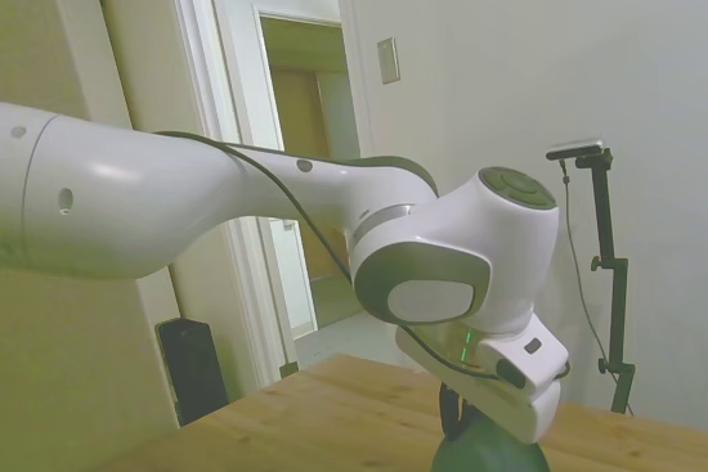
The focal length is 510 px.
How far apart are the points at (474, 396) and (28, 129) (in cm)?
43.6
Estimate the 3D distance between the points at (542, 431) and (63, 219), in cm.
43.4
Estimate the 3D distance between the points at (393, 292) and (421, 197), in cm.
9.8
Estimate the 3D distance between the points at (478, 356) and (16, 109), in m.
0.393
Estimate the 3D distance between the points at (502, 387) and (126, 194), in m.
0.367
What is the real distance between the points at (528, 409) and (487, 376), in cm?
5.4
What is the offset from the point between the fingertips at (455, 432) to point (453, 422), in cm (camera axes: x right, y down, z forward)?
-0.3, -1.6, -1.1
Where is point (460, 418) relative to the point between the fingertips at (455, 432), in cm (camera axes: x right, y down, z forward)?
0.3, -2.7, -4.0
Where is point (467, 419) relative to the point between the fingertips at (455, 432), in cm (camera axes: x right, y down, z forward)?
1.1, -2.8, -5.0
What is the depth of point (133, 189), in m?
0.325
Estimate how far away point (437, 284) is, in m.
0.397
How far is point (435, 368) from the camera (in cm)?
57.1
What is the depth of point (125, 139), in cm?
34.0
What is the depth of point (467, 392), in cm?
54.9
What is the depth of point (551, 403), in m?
0.489
